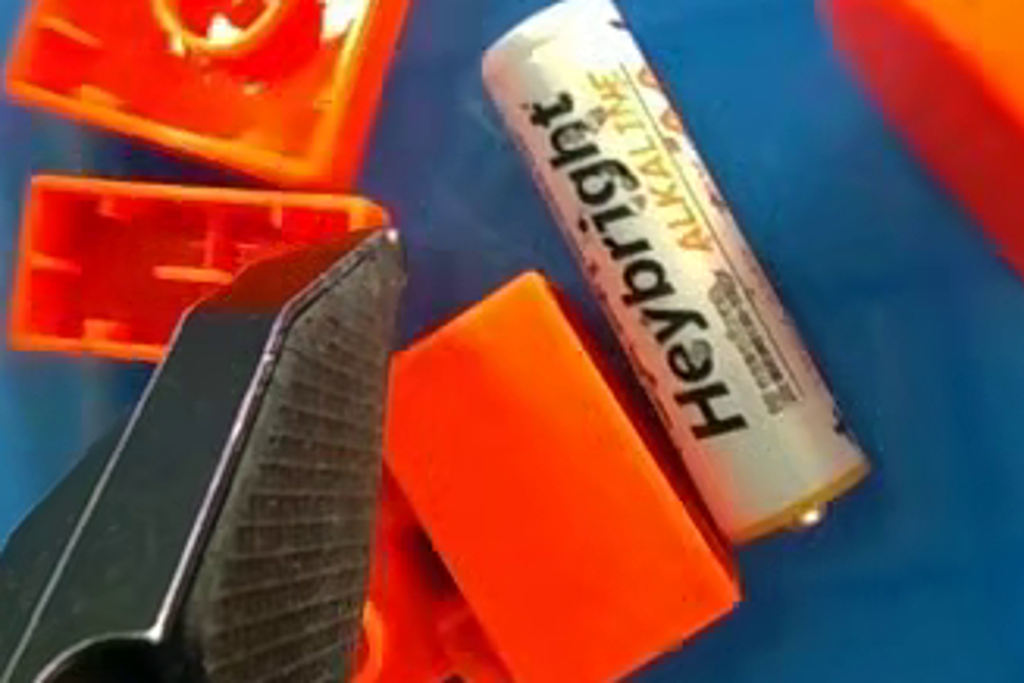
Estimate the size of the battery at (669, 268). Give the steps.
Physical span ~ 5.2 cm
Opposite edges: (532, 16), (808, 522)
Span in pixels = sqrt((808 - 532)**2 + (522 - 16)**2) = 576 px
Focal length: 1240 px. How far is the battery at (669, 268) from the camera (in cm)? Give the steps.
Distance = focal length * physical span / span in pixels = 1240 * 5.2 / 576 = 11.2 cm
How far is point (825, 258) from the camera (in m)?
0.123
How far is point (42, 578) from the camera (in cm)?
6.3
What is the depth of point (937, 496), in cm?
11.9
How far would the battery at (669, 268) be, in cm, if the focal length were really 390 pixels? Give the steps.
Distance = focal length * physical span / span in pixels = 390 * 5.2 / 576 = 3.5 cm
